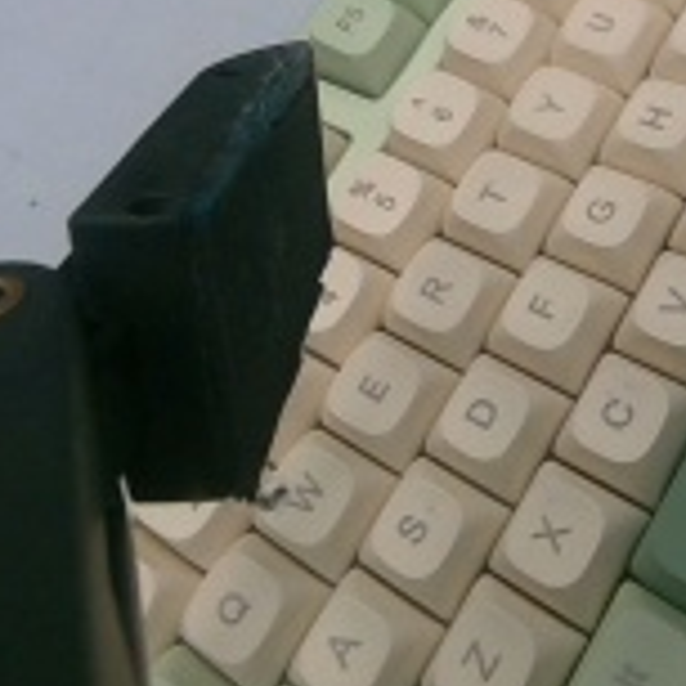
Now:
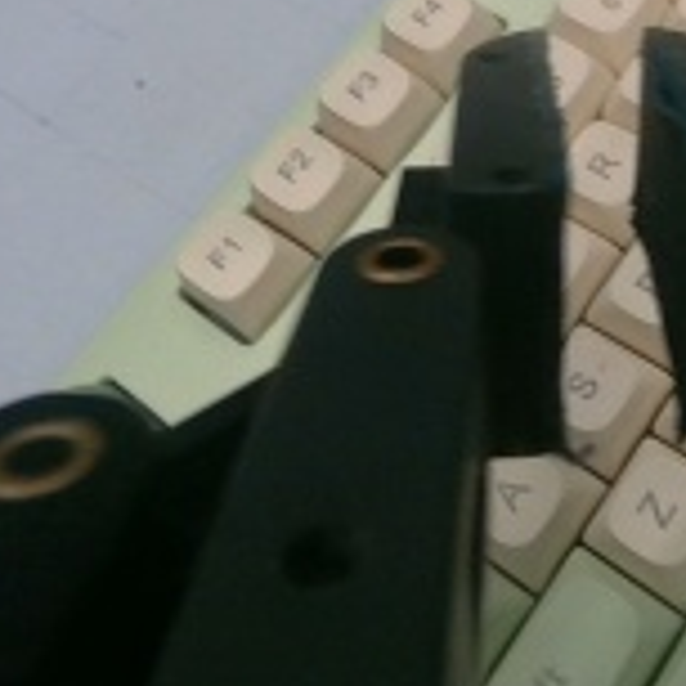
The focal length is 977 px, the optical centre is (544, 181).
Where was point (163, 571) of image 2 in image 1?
on the gripper
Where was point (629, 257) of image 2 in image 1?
[459, 388]
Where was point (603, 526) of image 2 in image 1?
[430, 681]
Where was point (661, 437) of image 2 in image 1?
[490, 579]
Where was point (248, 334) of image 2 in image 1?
hidden
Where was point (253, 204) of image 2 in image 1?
hidden
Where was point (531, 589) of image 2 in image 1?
out of view
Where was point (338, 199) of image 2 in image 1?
hidden
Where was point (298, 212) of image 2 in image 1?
hidden
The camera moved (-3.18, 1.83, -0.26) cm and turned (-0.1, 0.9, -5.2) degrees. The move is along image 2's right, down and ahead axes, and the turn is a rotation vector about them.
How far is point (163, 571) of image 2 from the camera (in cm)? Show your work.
In image 1: it moves with the camera, so can't triangulate
Estimated depth ≈ 6.2 cm
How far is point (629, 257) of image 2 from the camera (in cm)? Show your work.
In image 1: (459, 388)
Lens distortion: small
Corrected for the turn = (459, 388) rotated by (0.1, -0.9, 5.2) degrees = (425, 377)
Parallax in x = 425 − 629 = -204 px
Pixels from centre = 425 − 544 = -119 px
Depth = (focal length × move right − pixels from centre × move ahead) ÷ parallax = (977 × (-3.18) − (-119) × (-0.26)) ÷ (-204) = (-3106.86 − 30.94) ÷ (-204) = -3137.8 ÷ (-204) = 15.4 cm
